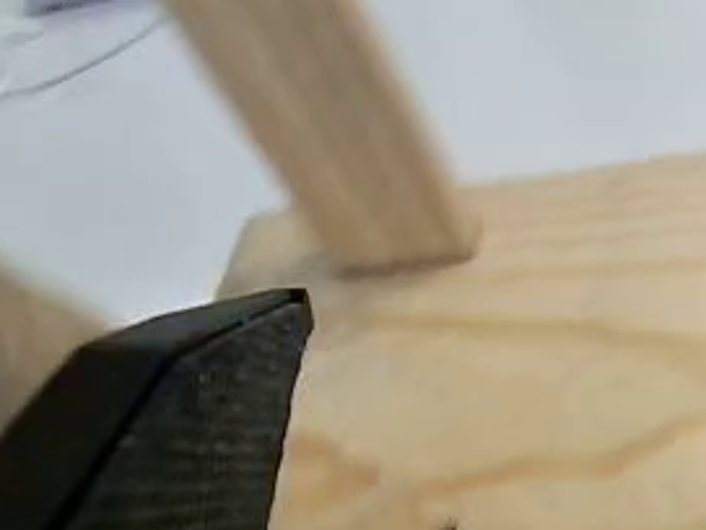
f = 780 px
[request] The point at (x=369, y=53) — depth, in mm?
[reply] 173 millimetres
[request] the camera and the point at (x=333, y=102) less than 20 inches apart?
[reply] yes
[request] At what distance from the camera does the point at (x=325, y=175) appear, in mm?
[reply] 198 millimetres
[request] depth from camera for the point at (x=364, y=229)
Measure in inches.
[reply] 8.1 inches
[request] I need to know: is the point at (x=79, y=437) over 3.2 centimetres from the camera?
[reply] yes
